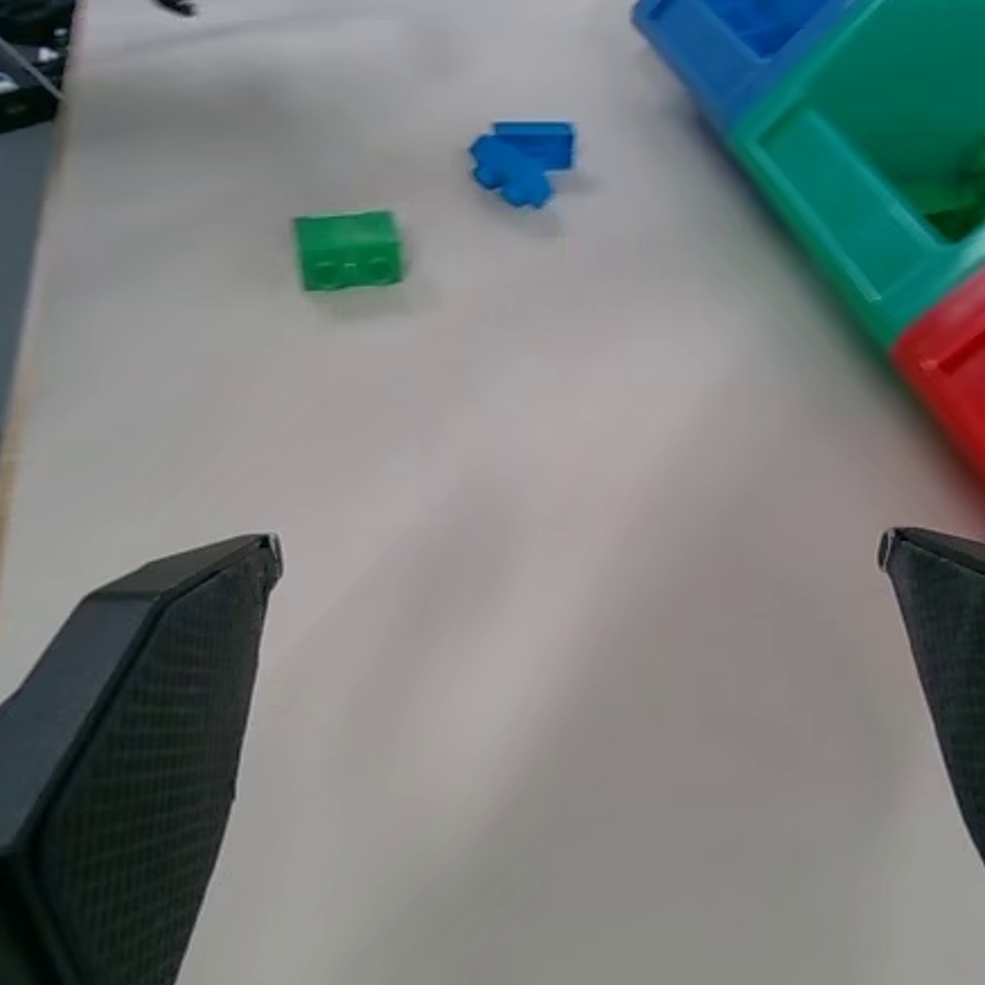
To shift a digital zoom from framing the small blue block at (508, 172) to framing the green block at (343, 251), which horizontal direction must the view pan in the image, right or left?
left
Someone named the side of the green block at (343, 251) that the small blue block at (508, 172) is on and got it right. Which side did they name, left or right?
right
